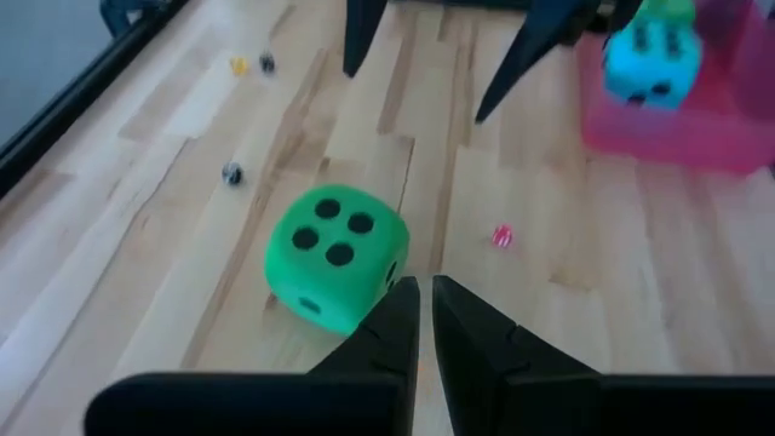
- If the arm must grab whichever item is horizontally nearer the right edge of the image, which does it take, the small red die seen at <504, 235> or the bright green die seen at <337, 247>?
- the small red die
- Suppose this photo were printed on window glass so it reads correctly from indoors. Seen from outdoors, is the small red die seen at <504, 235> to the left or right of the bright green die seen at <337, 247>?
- left
